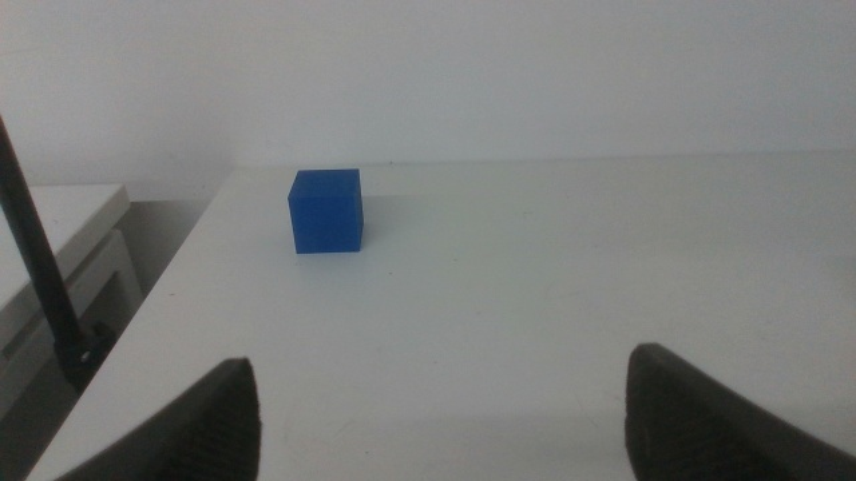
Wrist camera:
How far sideways must you move the gripper to be aligned with the dark rod?
A) 0.288 meters to the right
B) 0.288 meters to the left
Answer:
B
How far must the end effector move forward until its tips are level with the blue cube?
A) 0.599 meters
B) 0.349 meters
Answer:
B
Measured only along the gripper's pointing direction, how far away from the fingertips is the dark rod?
A) 2.741 meters
B) 0.310 meters
C) 0.641 meters
D) 1.326 meters
Answer:
B
